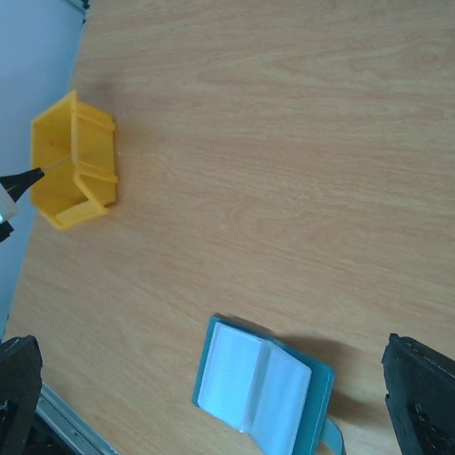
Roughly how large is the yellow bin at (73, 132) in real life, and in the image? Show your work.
Real size: about 19.5 cm
Opposite edges: (73, 91), (73, 225)
Apparent size = 225 - 91 = 134 px
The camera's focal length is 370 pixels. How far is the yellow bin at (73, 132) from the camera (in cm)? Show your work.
Depth = focal length * real size / apparent size = 370 * 19.5 / 134 = 53.8 cm
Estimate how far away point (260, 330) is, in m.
0.39
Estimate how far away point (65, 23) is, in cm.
73.8
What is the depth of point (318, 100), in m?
0.39
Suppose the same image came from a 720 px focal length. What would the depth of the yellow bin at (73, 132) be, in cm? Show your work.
Depth = focal length * real size / apparent size = 720 * 19.5 / 134 = 104.8 cm
